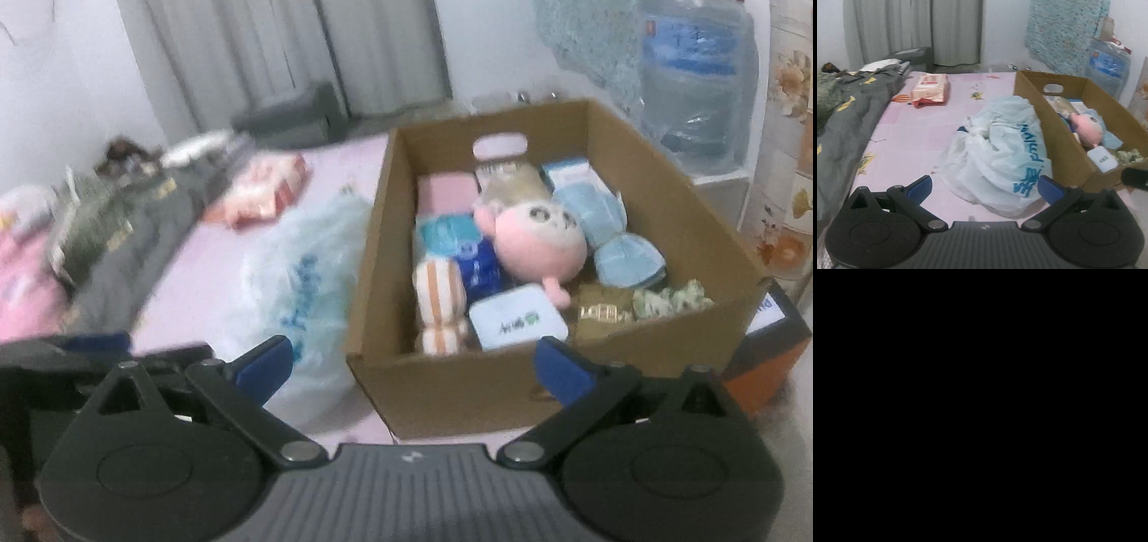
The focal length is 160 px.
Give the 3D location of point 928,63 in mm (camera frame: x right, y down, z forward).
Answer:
(-667, -872, 1797)

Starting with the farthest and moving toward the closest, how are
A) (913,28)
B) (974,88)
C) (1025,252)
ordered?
(913,28)
(974,88)
(1025,252)

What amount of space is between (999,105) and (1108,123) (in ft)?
1.23

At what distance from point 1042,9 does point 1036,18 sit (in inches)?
6.42

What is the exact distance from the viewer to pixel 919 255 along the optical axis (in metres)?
0.04

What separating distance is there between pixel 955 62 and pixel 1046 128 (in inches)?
91.52

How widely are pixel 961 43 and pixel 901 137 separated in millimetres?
2200

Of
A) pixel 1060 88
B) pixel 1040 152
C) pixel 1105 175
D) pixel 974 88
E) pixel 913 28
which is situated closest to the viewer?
pixel 1105 175

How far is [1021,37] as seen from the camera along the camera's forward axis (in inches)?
72.52

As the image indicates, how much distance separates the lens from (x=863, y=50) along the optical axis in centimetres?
186.7

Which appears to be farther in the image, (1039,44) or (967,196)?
(1039,44)

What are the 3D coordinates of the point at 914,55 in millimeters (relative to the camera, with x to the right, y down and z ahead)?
(-762, -898, 1581)

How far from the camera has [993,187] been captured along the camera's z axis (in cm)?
20.9

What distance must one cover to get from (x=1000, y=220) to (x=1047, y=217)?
19.7cm

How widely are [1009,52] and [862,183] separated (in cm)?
220.8

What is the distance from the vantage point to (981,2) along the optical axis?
1.71 meters

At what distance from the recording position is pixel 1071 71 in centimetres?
117.0

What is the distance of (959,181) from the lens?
0.24 meters

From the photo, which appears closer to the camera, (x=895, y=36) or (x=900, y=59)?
(x=900, y=59)

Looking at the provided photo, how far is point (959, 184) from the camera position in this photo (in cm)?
24.0

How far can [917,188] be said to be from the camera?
105 millimetres

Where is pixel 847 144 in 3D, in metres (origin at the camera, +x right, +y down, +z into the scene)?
(-0.316, 0.020, 0.285)

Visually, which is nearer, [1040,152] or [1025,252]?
[1025,252]
